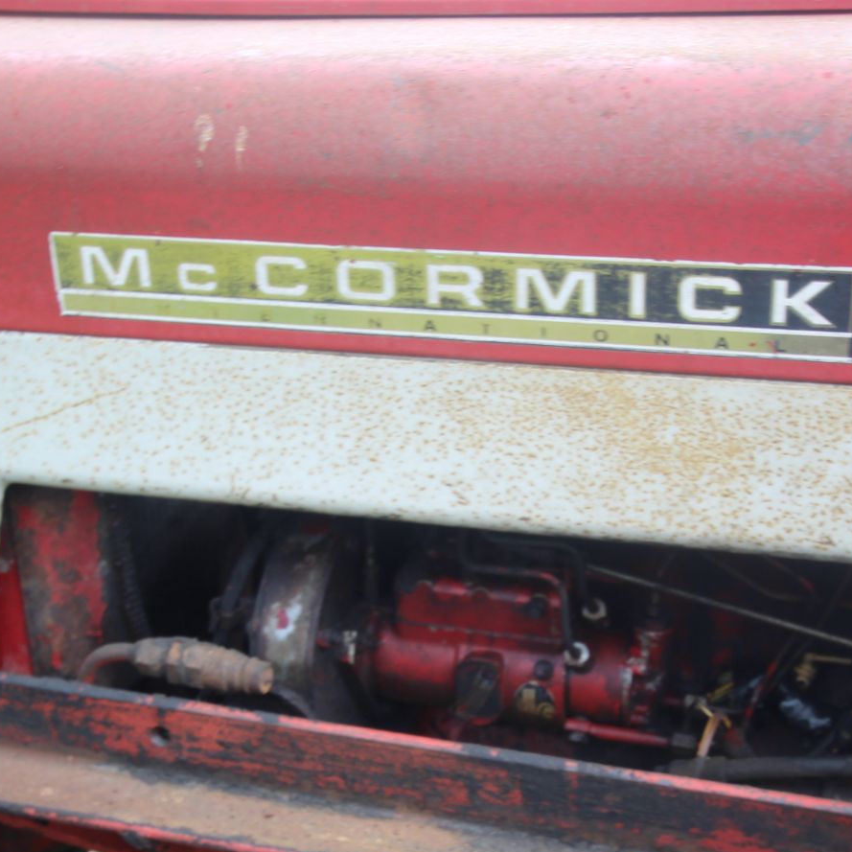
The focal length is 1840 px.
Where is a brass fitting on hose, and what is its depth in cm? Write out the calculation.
Location: (203, 666)
Edge pixels: (133, 654), (275, 681)
Apparent span = sqrt((275 - 133)^2 + (681 - 654)^2) = 145 px
Real span ≈ 9.7 cm
Distance from the camera = focal length * real span / apparent span = 1840 * 9.7 / 145 = 123.1 cm
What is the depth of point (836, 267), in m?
1.052
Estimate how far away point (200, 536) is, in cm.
143.7
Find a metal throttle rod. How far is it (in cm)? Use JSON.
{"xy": [827, 636], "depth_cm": 121.0}
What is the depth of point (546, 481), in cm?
113.6
